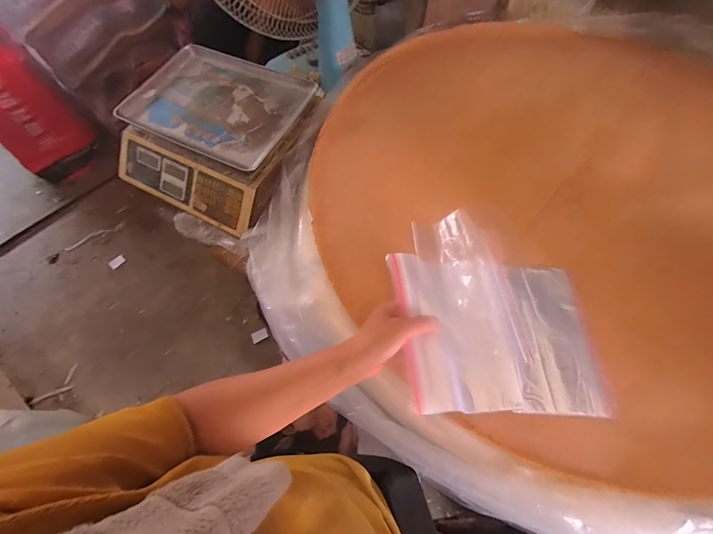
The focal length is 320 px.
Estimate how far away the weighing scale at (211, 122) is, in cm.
63.2
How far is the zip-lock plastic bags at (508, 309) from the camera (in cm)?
41.7
